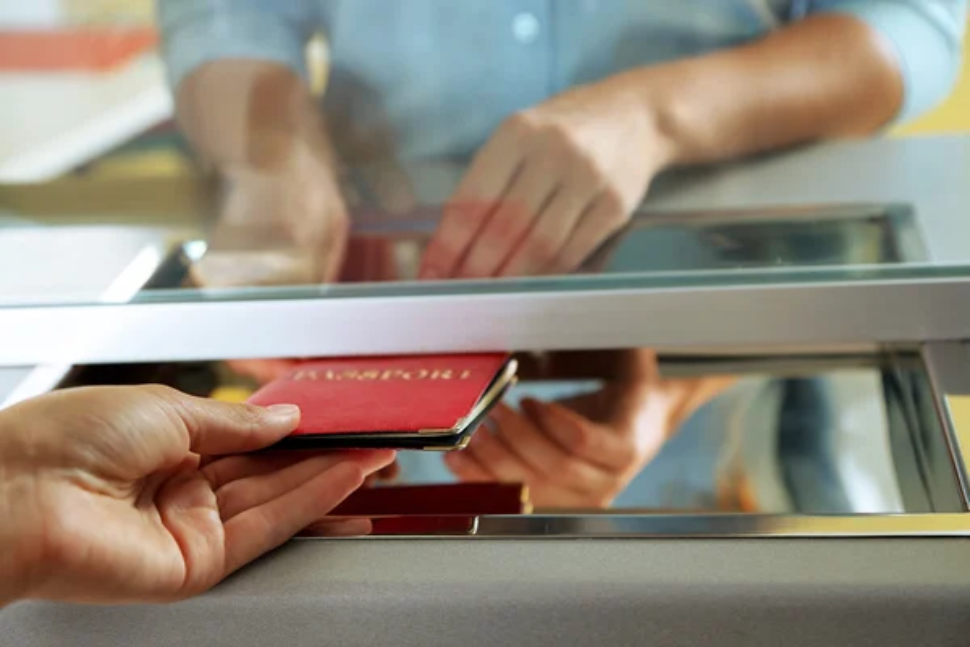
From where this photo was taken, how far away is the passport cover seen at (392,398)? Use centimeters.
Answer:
69.3 centimeters or so.
